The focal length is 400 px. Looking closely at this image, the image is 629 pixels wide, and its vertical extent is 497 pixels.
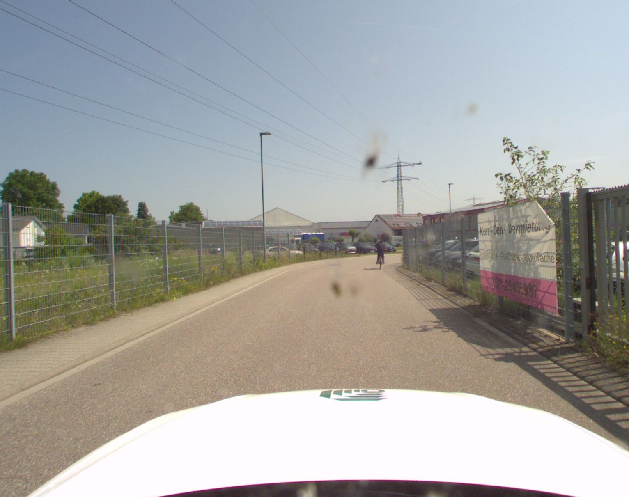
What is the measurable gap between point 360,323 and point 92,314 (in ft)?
16.6

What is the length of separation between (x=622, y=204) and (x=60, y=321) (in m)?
8.68

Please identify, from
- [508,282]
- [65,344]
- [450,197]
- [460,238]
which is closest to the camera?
[65,344]

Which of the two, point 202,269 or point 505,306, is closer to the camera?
point 505,306

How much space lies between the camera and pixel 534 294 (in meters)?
6.27

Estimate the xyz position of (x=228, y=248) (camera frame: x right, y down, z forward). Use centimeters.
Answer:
(-342, 0, 1650)

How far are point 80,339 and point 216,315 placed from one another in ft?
8.25

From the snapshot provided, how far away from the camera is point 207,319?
26.6ft

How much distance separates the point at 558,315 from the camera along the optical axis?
580 centimetres

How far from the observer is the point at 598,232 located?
228 inches

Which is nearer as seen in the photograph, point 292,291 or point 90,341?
point 90,341

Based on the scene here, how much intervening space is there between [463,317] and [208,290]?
7.91 meters

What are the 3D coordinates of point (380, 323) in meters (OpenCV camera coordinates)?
(1.24, 1.35, 7.24)

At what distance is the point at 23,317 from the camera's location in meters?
6.78

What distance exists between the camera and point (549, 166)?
738 centimetres

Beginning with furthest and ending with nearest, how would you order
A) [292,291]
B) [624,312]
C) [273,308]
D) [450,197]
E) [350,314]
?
[450,197]
[292,291]
[273,308]
[350,314]
[624,312]

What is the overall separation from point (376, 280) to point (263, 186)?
34.9 ft

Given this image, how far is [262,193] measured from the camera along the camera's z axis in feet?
74.9

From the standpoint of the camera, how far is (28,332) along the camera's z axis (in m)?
6.47

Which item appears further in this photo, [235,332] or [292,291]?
[292,291]

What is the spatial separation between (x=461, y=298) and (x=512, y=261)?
105 inches

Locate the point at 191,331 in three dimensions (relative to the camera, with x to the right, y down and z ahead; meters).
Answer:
(-2.04, 1.39, 6.97)

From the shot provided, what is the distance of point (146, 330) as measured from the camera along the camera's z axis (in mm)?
7103
